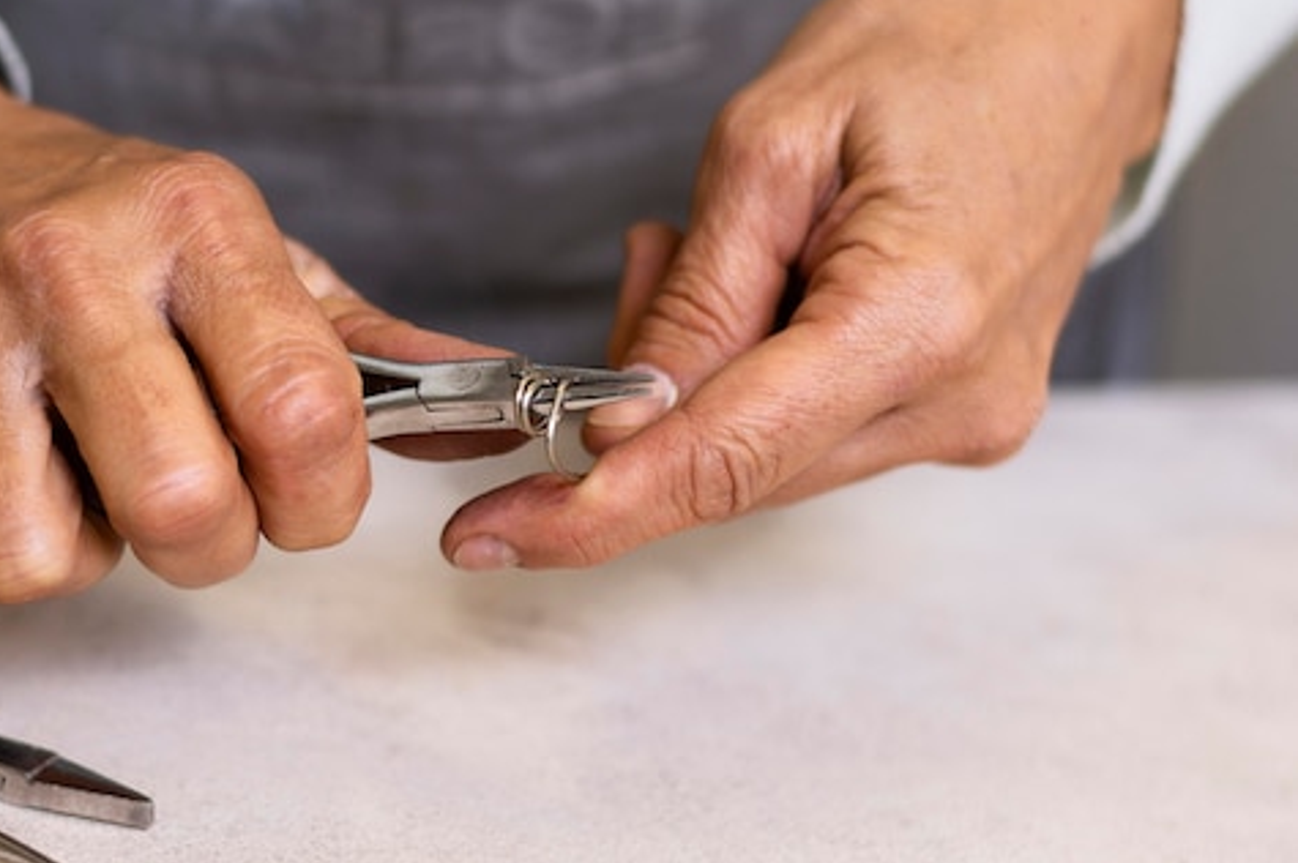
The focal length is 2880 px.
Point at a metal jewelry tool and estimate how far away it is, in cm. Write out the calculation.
Pixel: (490, 397)
Endpoints: (367, 397), (654, 389)
Size in pixels = sqrt((654 - 367)**2 + (397 - 389)**2) = 287 px
Real size ~ 4.2 cm
Depth = focal length * real size / size in pixels = 2880 * 4.2 / 287 = 42.1 cm
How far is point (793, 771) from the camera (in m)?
0.45
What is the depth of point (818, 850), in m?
0.42
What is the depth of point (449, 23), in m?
0.58
